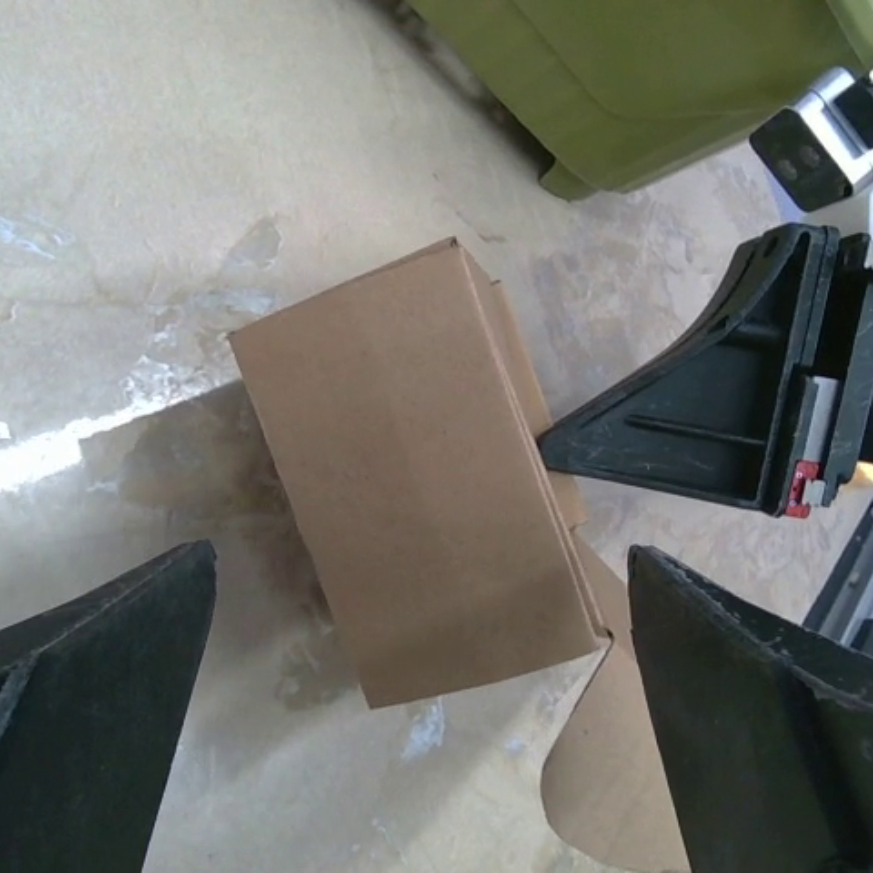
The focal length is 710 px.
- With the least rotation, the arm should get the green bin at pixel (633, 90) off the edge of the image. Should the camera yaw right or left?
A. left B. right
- A. left
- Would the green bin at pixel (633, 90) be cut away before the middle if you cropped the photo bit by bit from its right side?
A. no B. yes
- B. yes
